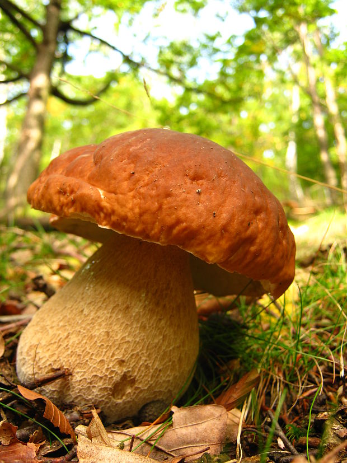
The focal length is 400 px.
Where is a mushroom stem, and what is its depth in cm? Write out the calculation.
Location: (117, 329)
Endpoints: (47, 394), (188, 263)
Apparent size = √((188 − 47)² + (394 − 263)²) = 192 px
True size ≈ 10.3 cm
Distance = focal length × true size / apparent size = 400 × 10.3 / 192 = 21.5 cm
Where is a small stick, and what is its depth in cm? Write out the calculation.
Location: (48, 378)
Endpoints: (26, 387), (69, 370)
Apparent size = √((69 − 26)² + (387 − 370)²) = 46 px
True size ≈ 2.3 cm
Distance = focal length × true size / apparent size = 400 × 2.3 / 46 = 20.0 cm
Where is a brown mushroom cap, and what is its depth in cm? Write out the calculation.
Location: (176, 200)
Endpoints: (52, 162), (294, 243)
Apparent size = √((294 − 52)² + (243 − 162)²) = 255 px
True size ≈ 11.7 cm
Distance = focal length × true size / apparent size = 400 × 11.7 / 255 = 18.4 cm
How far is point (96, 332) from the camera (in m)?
0.21
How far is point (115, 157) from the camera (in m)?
0.19
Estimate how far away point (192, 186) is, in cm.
17.8
